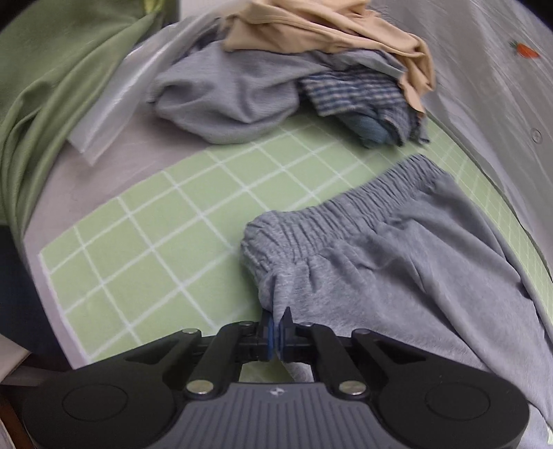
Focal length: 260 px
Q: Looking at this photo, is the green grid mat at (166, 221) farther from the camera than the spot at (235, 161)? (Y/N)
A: N
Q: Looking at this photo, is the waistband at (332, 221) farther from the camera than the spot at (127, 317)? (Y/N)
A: Y
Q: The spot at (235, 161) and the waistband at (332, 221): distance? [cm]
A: approximately 10.7 cm
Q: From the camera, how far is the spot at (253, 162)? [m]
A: approximately 0.236 m
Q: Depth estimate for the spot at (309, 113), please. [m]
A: approximately 0.301 m
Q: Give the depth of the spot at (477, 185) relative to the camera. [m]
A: approximately 0.361 m
